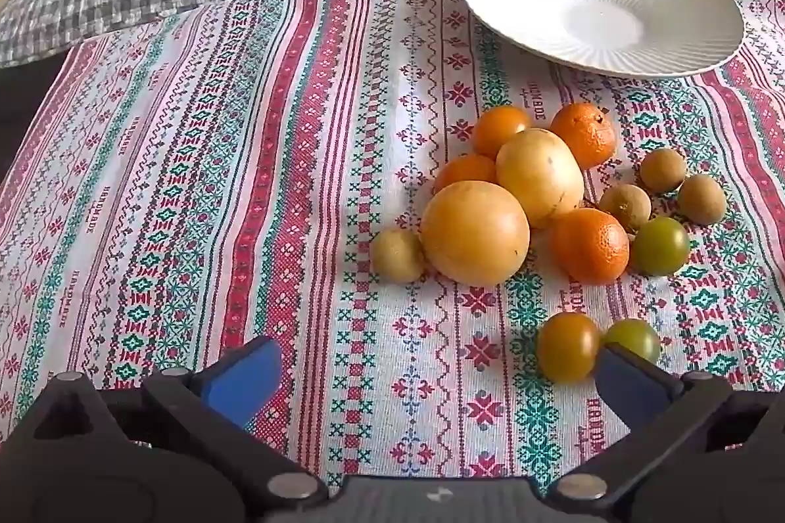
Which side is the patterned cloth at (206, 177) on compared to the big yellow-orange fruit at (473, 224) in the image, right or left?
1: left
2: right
1
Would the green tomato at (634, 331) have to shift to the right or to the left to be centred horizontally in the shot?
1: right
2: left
2
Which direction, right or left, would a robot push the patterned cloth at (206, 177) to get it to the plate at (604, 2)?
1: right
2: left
1
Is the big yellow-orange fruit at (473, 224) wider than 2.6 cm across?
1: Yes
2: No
1
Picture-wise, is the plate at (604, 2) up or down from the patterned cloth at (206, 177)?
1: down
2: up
2
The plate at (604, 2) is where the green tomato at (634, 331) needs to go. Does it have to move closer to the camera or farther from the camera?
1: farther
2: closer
1
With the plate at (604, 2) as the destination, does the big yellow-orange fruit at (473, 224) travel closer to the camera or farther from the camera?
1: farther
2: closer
1
